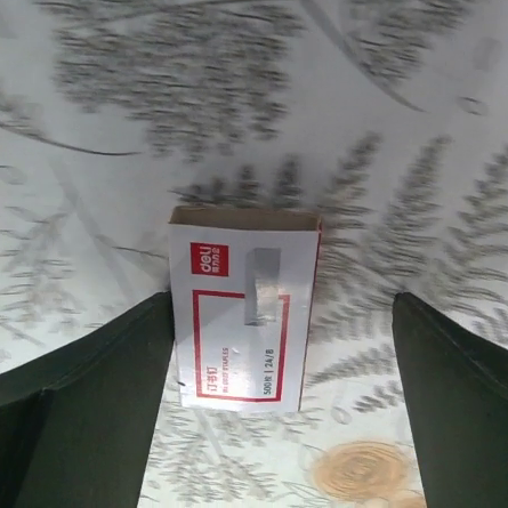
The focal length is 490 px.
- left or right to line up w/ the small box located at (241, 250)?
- Left
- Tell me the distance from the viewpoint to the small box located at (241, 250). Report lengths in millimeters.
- 130 mm
